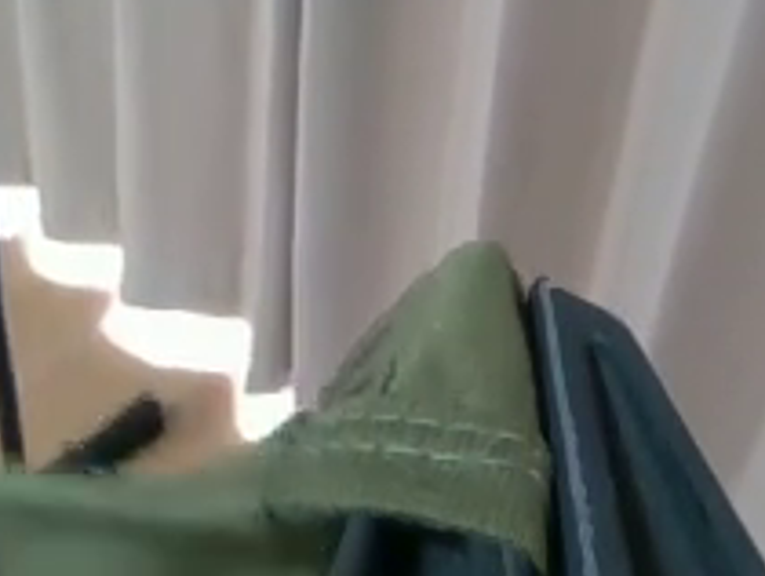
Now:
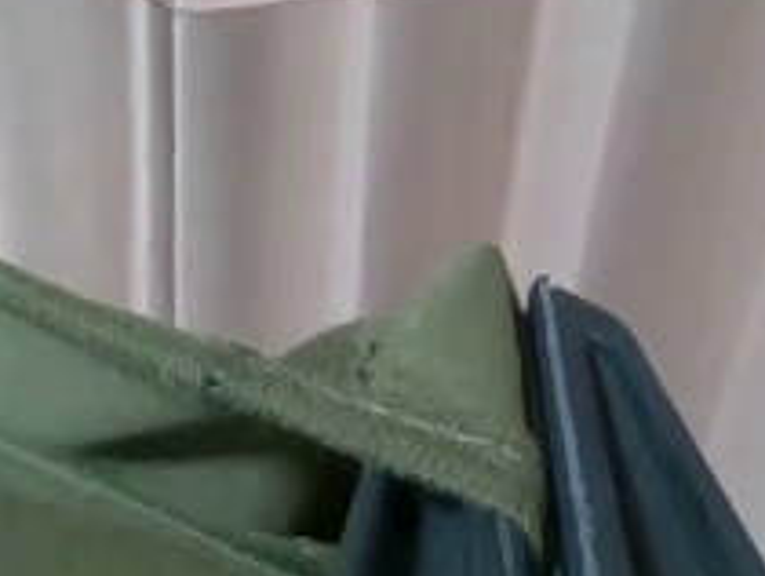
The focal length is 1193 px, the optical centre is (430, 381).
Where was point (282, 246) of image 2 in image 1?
[409, 66]
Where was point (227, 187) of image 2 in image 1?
[355, 5]
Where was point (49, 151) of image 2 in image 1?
out of view
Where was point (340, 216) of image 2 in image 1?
[470, 36]
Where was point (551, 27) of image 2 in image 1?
out of view
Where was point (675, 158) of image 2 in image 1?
out of view
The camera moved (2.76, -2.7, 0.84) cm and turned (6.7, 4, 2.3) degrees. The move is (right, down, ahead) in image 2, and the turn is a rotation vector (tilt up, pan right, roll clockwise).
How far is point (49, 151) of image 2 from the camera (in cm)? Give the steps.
Same point in image 1: out of view, so can't triangulate
Depth ≈ 101.0 cm
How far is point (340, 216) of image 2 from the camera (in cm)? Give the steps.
Same point in image 1: (470, 36)
Lens distortion: small
Corrected for the turn = (470, 36) rotated by (-6.7, -4, -2.3) degrees = (376, 183)
Disparity in x = 376 - 340 = 36 px
Pixels from centre = 376 - 430 = -54 px
Depth = (focal length × move right - pixels from centre × move ahead) / disparity = (1193 × 2.76 - (-54) × 0.84) / 36 = (3292.68 - (-45.36)) / 36 = 3338.04 / 36 = 92.7 cm
